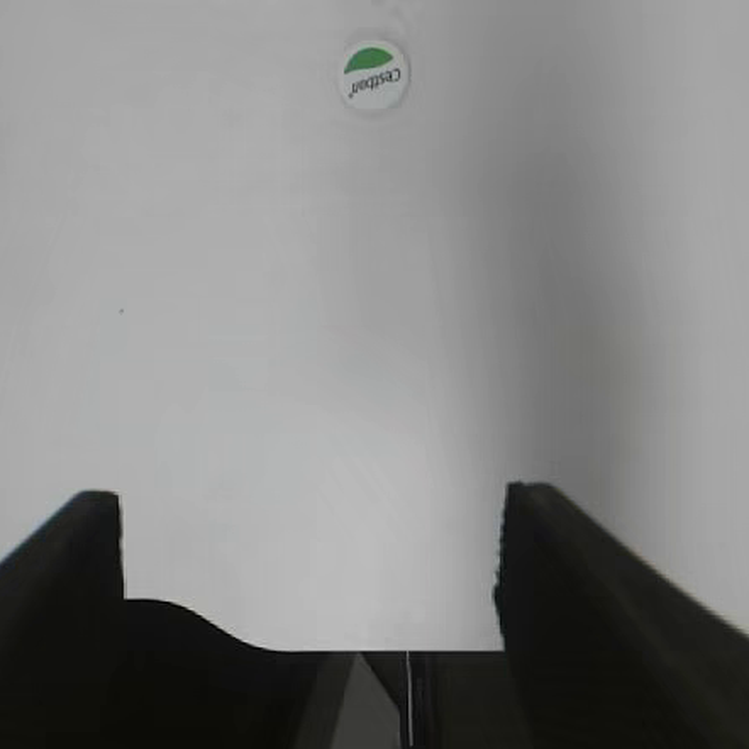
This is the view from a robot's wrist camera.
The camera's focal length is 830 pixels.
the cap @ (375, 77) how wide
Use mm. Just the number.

29

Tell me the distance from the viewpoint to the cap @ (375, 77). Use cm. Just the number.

35.2

